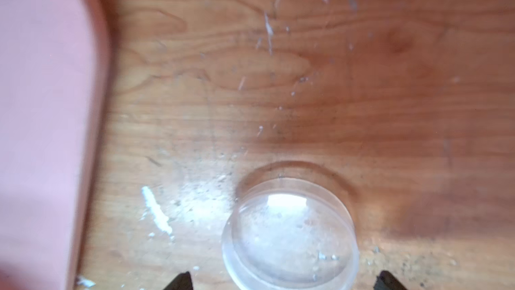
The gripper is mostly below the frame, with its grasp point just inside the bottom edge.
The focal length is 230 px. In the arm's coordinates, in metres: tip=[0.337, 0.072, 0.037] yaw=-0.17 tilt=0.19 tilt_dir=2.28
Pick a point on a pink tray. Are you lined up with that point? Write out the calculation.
Pink tray: at (37, 38)
Spot straight below the gripper: (293, 244)
Offset right in the image ≈ -0.114 m
Offset up in the image ≈ 0.090 m
Image right, in the arm's axes = (cos(yaw), sin(yaw)) = (cos(-0.17), sin(-0.17)) = (0.986, -0.169)
Image up, in the arm's axes = (-sin(yaw), cos(yaw)) = (0.169, 0.986)
Move = offset right × image right + offset up × image up = -0.114 × (0.986, -0.169) + 0.090 × (0.169, 0.986) = (-0.097, 0.108) m
New position = tip + move = (0.337, 0.072) + (-0.097, 0.108) = (0.240, 0.180) m
Distance to move = √((-0.097)² + 0.108²) = 0.145 m
Lined up (within 0.02 m)? 0.145 ≥ 0.02, so no
